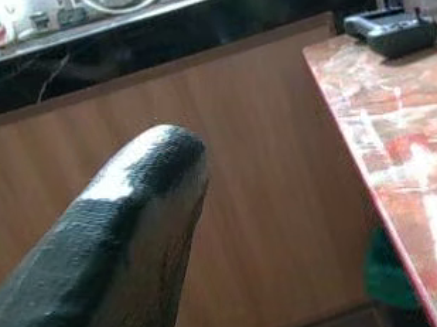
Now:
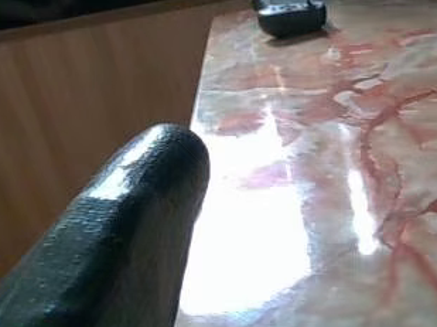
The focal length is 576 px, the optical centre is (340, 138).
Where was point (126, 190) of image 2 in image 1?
on the gripper
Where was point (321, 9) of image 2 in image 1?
[433, 23]
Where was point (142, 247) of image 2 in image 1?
on the gripper
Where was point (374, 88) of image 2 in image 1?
out of view
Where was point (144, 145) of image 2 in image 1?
on the gripper
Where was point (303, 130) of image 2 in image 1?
out of view
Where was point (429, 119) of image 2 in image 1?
out of view
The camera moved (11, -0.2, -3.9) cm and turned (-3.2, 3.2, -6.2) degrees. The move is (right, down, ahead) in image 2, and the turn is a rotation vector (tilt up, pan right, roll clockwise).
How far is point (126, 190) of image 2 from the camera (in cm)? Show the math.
Match in image 1: it moves with the camera, so can't triangulate
Depth ≈ 7.8 cm
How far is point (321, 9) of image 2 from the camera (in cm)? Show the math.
Match in image 1: (433, 23)
Lens distortion: small
Without the rotation = (433, 23) rotated by (3.2, -3.2, 6.2) degrees = (415, -1)
Disparity in x = 415 − 321 = 94 px
Pixels from centre = 415 − 340 = 75 px
Depth = (focal length × move right − pixels from centre × move ahead) ÷ disparity = (576 × 11 − 75 × (-3.9)) ÷ 94 = (6336 − (-292.5)) ÷ 94 = 6628.5 ÷ 94 = 70.5 cm
